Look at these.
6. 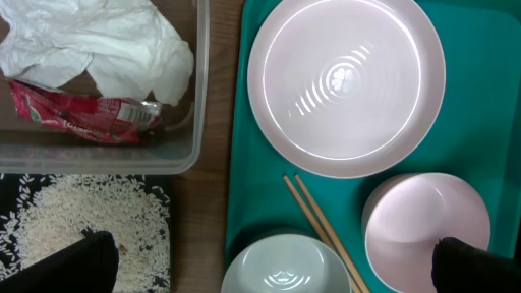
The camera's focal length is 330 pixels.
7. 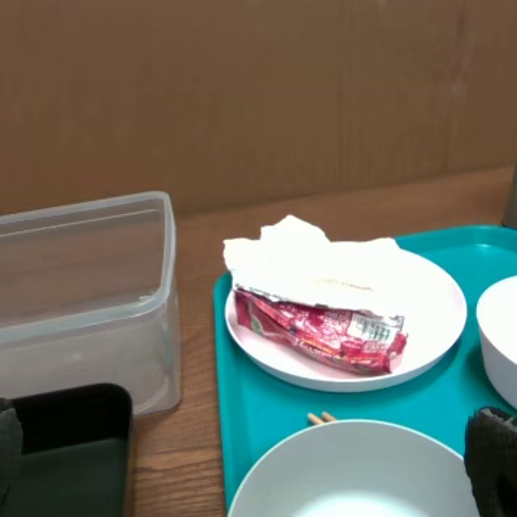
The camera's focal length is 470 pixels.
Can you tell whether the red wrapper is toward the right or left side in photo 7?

right

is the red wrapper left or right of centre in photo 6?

left

